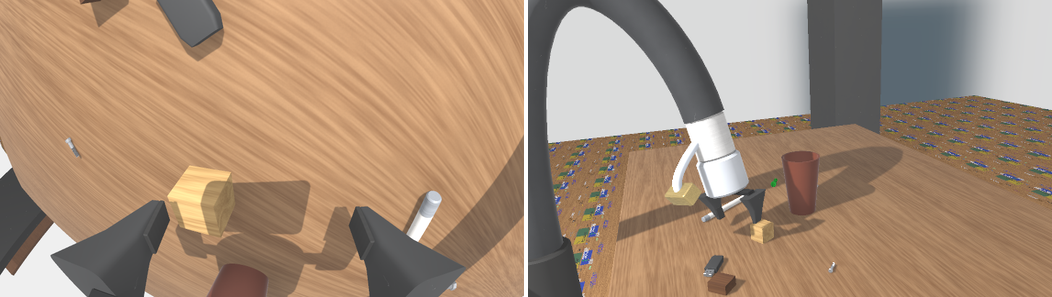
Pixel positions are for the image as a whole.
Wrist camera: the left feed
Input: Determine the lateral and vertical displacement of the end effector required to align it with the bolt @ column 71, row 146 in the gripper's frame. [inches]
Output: left: 6.8 inches, up: 0.0 inches
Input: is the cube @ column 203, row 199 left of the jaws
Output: yes
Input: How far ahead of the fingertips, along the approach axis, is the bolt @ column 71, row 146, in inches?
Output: approx. 2.5 inches
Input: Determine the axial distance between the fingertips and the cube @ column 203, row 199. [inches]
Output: approx. 0.5 inches
